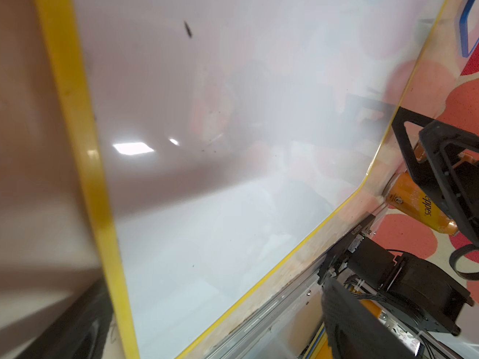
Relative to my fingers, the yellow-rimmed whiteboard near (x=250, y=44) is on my right.
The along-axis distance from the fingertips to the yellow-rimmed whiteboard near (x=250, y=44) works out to 3cm.
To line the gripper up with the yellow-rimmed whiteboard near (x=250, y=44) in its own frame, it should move 1cm to the right and 8cm up.
